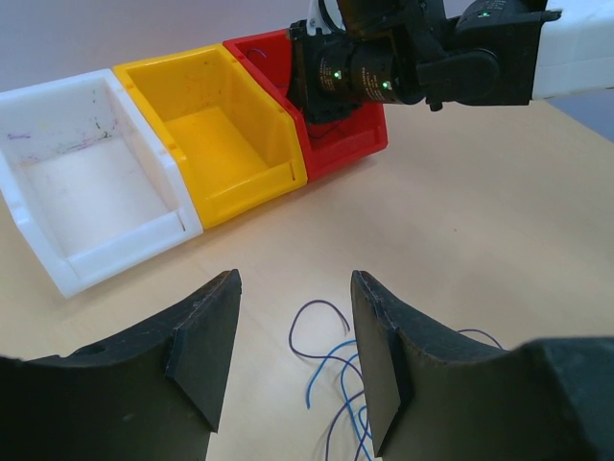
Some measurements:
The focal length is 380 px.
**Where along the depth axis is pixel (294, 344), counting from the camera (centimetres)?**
Looks like 33.0 centimetres.

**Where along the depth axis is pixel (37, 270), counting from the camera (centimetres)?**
Looks like 32.2 centimetres.

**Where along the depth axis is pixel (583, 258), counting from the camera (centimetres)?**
Looks like 44.4 centimetres.

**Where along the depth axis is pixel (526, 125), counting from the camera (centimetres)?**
Looks like 56.7 centimetres.

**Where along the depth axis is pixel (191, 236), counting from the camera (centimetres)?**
Looks like 33.4 centimetres.

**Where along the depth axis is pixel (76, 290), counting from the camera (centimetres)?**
Looks like 28.9 centimetres.

